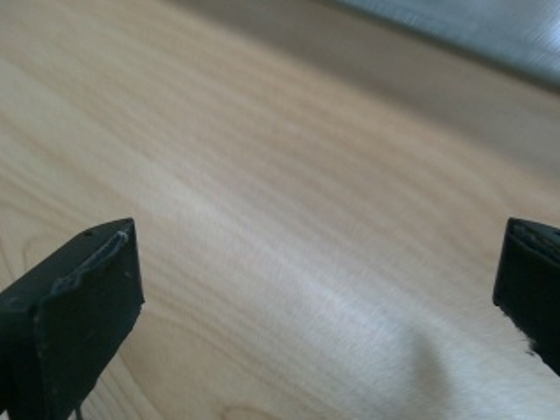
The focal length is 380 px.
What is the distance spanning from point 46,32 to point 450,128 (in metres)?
0.231

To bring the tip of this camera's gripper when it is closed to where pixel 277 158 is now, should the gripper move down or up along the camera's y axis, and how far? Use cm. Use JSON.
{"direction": "up", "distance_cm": 3.1}

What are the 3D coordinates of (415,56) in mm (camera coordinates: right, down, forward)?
(71, -80, 197)

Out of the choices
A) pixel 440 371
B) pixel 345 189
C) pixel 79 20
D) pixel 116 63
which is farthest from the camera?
pixel 79 20

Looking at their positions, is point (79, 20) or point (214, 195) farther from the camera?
point (79, 20)

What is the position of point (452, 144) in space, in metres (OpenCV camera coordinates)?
(0.075, -0.029, 0.164)

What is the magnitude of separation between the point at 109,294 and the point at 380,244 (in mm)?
97

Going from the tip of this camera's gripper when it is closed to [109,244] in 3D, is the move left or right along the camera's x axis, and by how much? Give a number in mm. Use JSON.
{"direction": "left", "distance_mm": 45}

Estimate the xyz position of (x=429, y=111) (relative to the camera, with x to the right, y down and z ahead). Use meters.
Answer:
(0.070, -0.046, 0.176)

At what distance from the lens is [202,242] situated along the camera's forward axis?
0.145m

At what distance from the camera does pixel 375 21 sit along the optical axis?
0.704 feet

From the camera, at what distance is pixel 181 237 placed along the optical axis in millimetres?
146

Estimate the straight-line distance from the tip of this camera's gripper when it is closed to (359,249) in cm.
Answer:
3.5

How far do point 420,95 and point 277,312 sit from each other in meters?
0.124

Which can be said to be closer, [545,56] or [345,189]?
[345,189]

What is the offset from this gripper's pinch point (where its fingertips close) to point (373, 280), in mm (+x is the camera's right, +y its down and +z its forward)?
(23, 16, 21)

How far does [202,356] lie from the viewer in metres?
0.123

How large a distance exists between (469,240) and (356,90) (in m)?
0.090

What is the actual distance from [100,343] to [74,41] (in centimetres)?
20.6

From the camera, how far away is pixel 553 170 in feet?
0.507

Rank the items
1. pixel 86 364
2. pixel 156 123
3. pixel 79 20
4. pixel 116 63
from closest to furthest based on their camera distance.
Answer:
1. pixel 86 364
2. pixel 156 123
3. pixel 116 63
4. pixel 79 20

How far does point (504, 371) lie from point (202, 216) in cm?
11.6

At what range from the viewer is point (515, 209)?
0.477 ft

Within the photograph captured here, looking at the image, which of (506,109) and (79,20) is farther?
(79,20)

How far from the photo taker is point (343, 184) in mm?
156

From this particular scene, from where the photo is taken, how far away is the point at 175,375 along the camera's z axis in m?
0.120

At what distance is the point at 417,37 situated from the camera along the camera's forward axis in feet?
0.673
